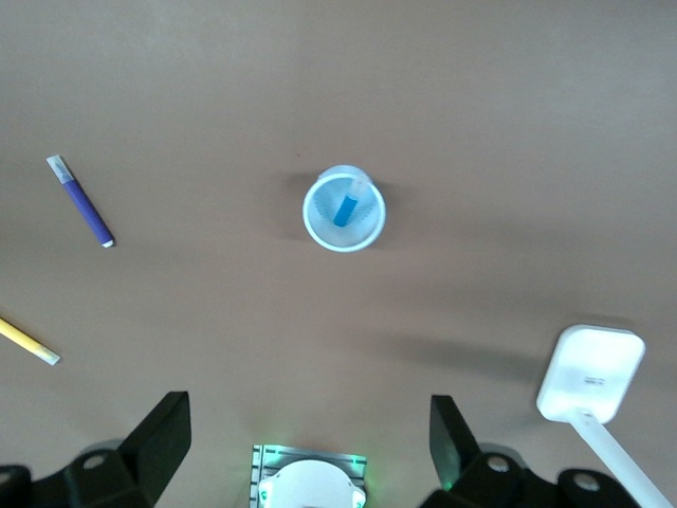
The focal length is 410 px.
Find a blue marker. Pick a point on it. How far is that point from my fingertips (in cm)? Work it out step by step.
Where the fingertips would meet: at (314, 404), depth ≈ 16.4 cm
Blue marker: at (55, 161), depth ≈ 53.2 cm
Ahead = object depth - fingertip depth = 53.2 - 16.4 = 36.8 cm
Right of the fingertips ≈ -36.4 cm
Down from the fingertips ≈ -18.3 cm
Straight-line distance = sqrt(ahead^2 + right^2 + down^2) = sqrt(36.8^2 + (-36.4)^2 + (-18.3)^2) = 54.9 cm
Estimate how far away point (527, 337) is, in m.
0.615
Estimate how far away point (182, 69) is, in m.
0.496
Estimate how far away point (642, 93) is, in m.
0.495
